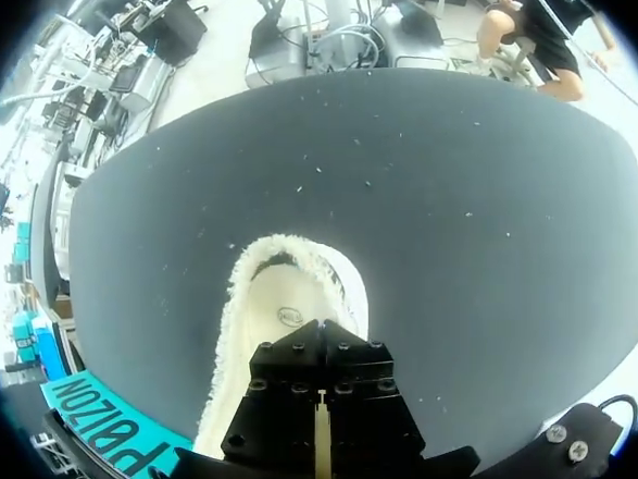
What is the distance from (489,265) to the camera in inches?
5.10

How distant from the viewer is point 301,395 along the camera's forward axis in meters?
0.063

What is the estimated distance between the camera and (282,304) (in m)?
0.116

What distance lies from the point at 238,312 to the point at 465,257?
14.5 cm

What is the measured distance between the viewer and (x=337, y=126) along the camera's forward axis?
0.157 metres

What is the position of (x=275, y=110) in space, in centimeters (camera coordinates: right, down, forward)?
(-3.6, -10.7, 16.8)

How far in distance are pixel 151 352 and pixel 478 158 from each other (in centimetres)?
35.9

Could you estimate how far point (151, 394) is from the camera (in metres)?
0.181

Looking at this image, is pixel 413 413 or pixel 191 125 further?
pixel 191 125

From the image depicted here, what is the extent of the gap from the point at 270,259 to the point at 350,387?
6.9 centimetres

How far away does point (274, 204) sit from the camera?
16.1cm

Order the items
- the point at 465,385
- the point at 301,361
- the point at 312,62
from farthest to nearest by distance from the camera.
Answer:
the point at 312,62 → the point at 465,385 → the point at 301,361

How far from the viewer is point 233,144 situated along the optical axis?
173 mm

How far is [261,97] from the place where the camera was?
17.2 cm

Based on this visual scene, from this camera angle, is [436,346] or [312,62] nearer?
[436,346]

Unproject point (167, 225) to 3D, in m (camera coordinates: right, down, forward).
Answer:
(-0.141, -0.013, 0.181)

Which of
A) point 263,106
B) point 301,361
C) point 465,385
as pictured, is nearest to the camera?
point 301,361

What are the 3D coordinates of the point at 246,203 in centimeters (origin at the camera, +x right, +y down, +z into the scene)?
(-5.5, -2.7, 16.5)

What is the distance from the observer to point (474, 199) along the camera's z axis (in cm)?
13.5

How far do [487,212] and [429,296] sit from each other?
74 millimetres

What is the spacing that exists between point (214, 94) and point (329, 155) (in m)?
1.395

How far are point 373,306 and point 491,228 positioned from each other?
4.06 inches

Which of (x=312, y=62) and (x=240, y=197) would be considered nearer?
(x=240, y=197)
